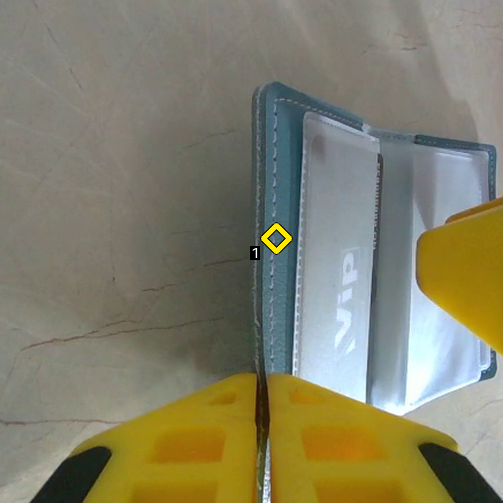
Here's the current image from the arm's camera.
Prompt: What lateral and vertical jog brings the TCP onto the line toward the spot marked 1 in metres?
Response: 0.004 right; 0.025 up

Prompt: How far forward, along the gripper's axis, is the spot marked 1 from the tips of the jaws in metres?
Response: 0.024

